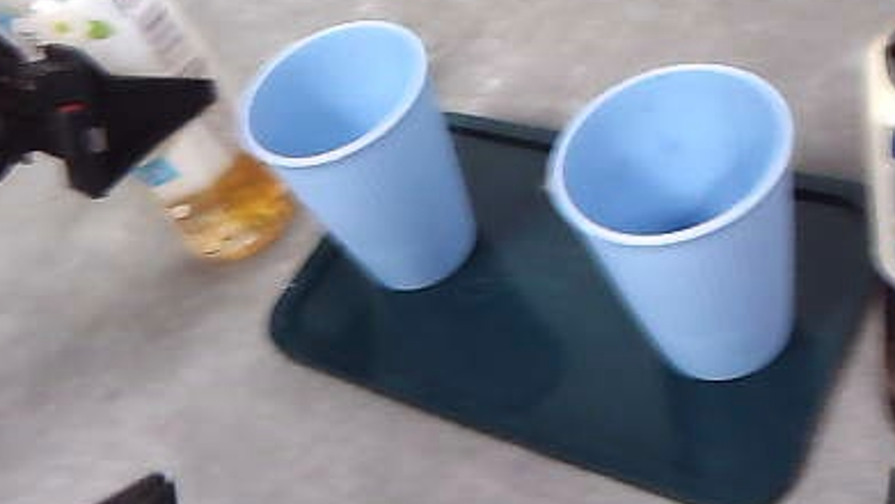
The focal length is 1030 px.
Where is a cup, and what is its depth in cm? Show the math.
Position in the image: (674, 168)
Opposite edges: (670, 67), (670, 363)
Apparent size = 363 - 67 = 296 px
True size ≈ 11.5 cm
Depth = focal length × true size / apparent size = 1030 × 11.5 / 296 = 40.0 cm
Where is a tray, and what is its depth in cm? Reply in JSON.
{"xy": [520, 349], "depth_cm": 45.3}
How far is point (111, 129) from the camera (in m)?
0.44
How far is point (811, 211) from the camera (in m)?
0.45
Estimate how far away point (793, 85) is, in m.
0.50
